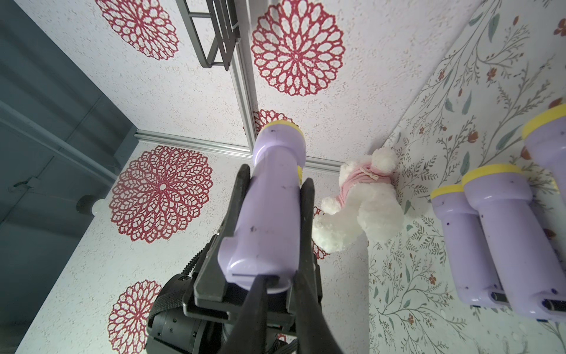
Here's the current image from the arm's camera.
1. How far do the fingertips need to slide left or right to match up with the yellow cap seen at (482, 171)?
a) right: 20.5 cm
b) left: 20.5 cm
a
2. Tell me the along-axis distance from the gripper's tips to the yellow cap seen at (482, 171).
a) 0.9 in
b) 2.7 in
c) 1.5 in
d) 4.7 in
d
